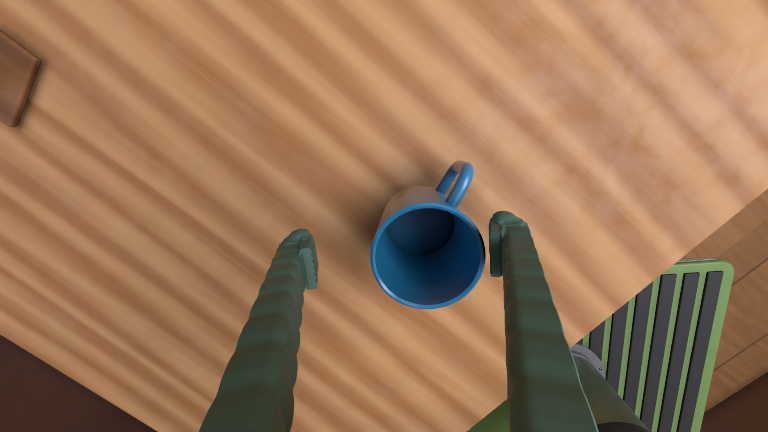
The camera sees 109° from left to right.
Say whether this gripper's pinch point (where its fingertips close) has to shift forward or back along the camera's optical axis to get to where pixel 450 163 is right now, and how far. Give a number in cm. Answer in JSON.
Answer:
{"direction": "forward", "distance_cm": 6.8}

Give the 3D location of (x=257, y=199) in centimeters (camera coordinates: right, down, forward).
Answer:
(-14.9, -1.9, 32.5)

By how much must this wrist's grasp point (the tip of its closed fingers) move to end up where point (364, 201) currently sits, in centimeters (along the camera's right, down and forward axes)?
(-3.6, -3.9, 8.5)

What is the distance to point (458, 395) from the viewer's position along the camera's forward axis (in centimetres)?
37.6

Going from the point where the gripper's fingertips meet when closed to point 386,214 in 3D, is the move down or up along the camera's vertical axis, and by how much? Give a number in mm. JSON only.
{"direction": "up", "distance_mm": 24}

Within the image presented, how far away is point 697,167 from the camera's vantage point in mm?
285

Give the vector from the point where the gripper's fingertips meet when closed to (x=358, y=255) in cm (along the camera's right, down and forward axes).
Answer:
(-4.4, 2.5, 10.2)

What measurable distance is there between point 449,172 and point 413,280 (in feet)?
0.362

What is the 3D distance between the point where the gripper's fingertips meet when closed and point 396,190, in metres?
0.094

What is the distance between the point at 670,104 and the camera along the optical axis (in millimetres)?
272

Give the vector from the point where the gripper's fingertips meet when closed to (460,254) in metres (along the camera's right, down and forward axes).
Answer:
(0.060, 0.015, 0.034)

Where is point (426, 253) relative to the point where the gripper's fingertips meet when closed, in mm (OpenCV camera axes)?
(36, 21, 89)

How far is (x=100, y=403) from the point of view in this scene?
1.410 m

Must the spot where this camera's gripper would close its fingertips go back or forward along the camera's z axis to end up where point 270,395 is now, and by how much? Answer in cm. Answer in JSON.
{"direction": "back", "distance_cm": 15.2}

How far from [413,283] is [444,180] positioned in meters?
0.105

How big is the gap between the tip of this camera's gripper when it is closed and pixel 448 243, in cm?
10.0

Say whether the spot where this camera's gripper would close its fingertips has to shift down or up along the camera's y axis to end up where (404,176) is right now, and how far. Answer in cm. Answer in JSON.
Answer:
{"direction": "up", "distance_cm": 6.6}

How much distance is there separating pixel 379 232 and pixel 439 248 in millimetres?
128

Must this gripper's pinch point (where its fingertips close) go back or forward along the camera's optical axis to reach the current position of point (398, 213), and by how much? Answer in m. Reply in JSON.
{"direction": "back", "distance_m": 0.024}

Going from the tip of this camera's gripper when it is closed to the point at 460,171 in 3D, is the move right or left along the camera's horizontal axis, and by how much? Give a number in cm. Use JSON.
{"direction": "right", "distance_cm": 4.7}
